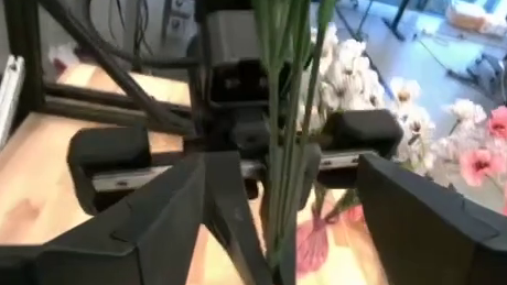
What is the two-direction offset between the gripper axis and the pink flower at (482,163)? right 174 mm / down 86 mm
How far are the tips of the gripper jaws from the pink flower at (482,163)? 252 mm
